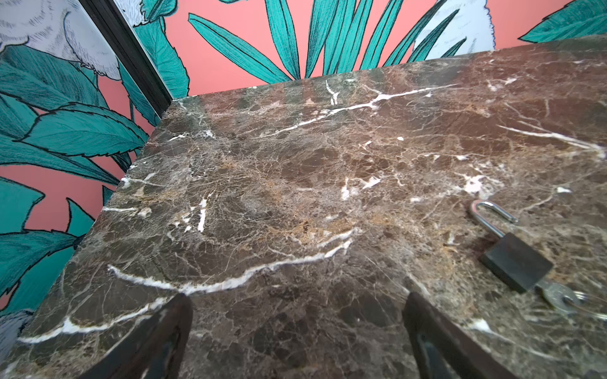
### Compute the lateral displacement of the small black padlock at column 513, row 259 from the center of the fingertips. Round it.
15cm right, roughly.

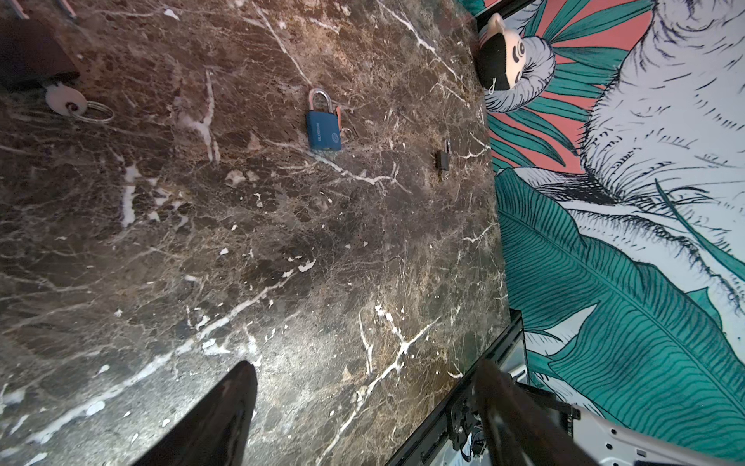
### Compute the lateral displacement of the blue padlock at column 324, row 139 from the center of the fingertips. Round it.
4cm left, roughly.

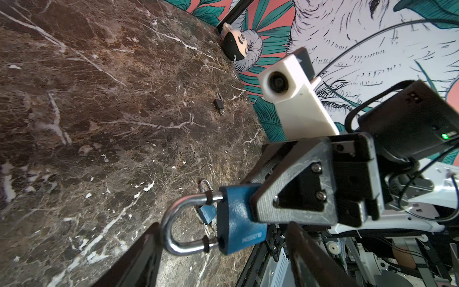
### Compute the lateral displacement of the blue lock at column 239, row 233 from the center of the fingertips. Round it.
1cm right, roughly.

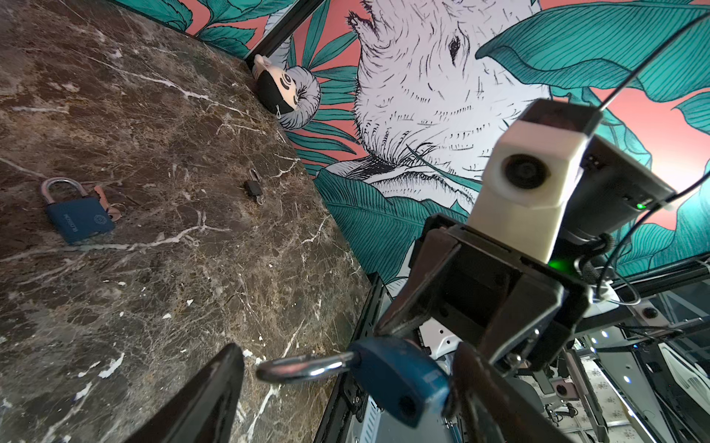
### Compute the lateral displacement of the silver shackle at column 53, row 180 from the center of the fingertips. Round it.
28cm left, roughly.

